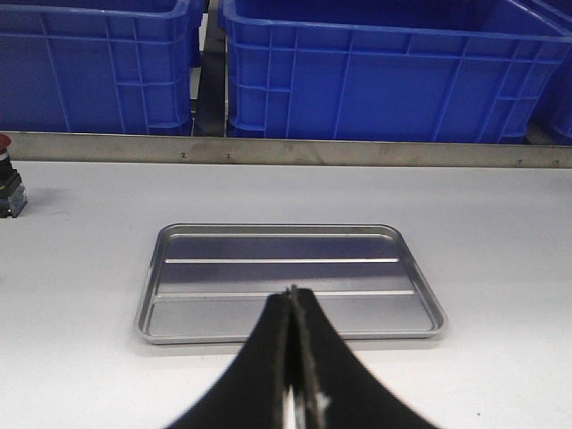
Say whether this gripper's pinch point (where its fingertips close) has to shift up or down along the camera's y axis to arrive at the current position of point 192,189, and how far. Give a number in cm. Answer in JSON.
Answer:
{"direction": "up", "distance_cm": 4.9}

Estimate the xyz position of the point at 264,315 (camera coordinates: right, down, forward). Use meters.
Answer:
(-0.004, 0.025, 0.098)

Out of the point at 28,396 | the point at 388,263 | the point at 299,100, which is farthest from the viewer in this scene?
the point at 299,100

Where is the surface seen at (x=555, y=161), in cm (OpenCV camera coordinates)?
(38.8, -6.1, 63.3)

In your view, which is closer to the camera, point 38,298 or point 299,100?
point 38,298

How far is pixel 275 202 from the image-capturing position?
50.6cm

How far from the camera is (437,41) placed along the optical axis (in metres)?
0.513

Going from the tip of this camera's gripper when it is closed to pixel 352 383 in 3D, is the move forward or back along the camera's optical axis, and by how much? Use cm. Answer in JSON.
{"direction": "back", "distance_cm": 4.4}

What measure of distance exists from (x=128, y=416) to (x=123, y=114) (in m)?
0.376

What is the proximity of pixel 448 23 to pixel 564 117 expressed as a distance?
0.310 metres

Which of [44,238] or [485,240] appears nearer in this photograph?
[44,238]

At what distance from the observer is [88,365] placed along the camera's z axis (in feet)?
0.991

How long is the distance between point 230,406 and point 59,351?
29.4 cm

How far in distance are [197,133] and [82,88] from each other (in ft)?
0.465

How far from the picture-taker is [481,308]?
0.380 meters

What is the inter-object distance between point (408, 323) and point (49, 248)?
32.4cm

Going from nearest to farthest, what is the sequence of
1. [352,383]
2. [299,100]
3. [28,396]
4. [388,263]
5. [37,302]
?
1. [352,383]
2. [28,396]
3. [37,302]
4. [388,263]
5. [299,100]

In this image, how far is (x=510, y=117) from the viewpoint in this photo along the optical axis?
58.7 centimetres

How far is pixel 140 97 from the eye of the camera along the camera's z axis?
53.3cm

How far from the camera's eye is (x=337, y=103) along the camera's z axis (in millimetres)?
558

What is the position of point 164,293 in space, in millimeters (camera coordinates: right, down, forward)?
(-97, 73, 362)

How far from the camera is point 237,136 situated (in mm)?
579

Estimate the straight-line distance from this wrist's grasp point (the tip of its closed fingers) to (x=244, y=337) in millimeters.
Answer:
222

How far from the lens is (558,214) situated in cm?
52.9

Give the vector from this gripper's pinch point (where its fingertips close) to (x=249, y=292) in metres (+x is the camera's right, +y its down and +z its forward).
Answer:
(-0.031, 0.042, 0.254)

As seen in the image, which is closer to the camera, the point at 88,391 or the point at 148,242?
the point at 88,391

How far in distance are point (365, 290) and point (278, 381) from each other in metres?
0.320
